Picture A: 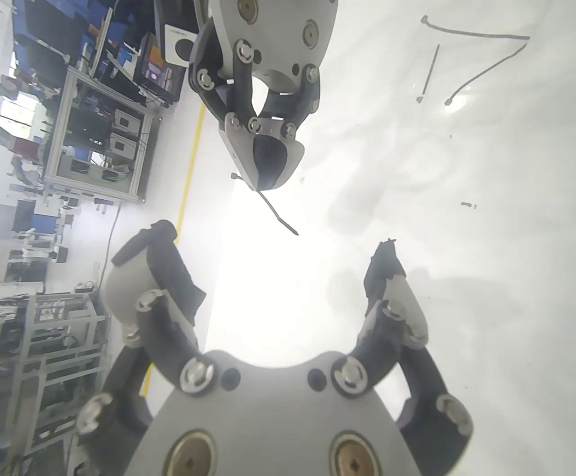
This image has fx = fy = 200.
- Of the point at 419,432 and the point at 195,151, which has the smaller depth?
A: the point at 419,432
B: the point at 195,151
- A
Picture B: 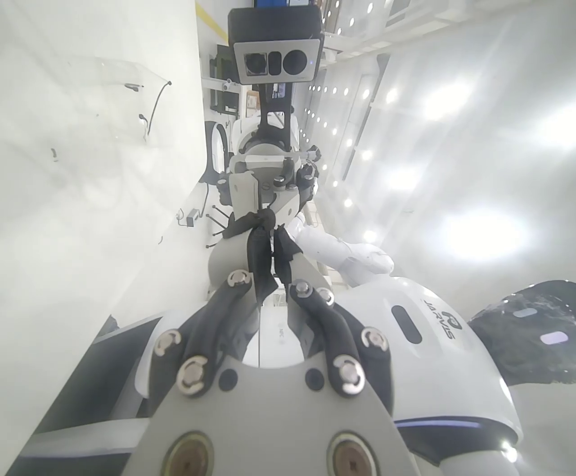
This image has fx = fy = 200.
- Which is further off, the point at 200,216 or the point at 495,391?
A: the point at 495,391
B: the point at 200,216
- B
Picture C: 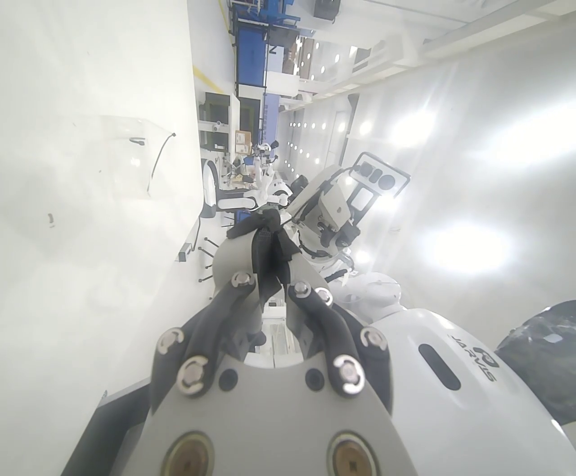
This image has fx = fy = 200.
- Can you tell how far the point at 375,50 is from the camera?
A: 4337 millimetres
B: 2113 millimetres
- A
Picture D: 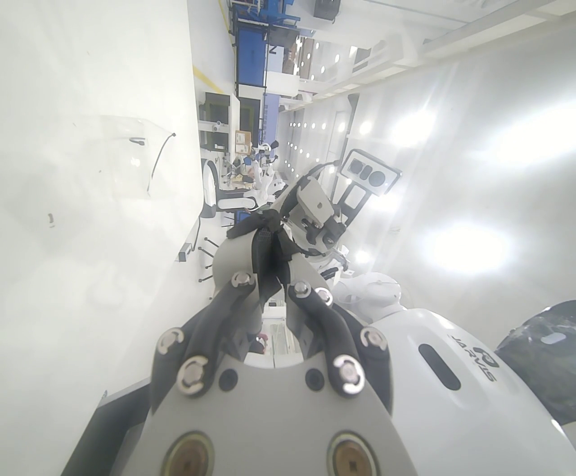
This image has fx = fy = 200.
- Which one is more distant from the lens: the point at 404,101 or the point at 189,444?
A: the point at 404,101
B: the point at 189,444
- A
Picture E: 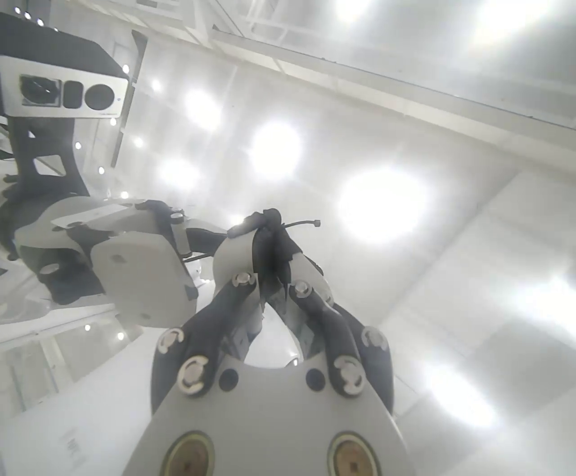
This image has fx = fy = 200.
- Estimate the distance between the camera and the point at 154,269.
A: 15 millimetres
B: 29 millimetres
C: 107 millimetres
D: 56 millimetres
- C
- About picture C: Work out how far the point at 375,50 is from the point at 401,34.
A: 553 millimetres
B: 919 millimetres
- A
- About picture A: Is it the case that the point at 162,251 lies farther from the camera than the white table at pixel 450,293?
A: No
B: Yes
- A
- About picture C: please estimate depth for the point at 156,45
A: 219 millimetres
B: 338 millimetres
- B
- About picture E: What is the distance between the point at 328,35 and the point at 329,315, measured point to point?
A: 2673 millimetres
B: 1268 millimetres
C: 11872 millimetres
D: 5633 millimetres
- D
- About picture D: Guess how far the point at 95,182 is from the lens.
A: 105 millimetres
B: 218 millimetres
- B
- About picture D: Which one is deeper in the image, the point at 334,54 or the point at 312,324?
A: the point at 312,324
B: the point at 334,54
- B
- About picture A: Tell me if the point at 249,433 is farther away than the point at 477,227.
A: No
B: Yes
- A
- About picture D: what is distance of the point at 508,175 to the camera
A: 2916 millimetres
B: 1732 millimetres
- A
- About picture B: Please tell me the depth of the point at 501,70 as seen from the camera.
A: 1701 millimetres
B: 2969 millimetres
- B
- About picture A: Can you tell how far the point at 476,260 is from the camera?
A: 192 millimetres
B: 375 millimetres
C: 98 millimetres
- A
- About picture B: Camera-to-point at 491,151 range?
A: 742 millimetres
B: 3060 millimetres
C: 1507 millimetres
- B
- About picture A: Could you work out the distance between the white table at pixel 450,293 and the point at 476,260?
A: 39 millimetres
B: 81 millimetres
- A
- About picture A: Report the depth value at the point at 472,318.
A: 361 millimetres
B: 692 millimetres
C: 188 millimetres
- C
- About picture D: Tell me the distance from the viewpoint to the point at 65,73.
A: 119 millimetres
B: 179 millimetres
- B
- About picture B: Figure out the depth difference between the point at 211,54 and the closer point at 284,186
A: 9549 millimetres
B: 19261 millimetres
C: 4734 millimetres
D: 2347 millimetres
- D
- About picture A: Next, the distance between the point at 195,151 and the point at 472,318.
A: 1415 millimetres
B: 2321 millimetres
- B
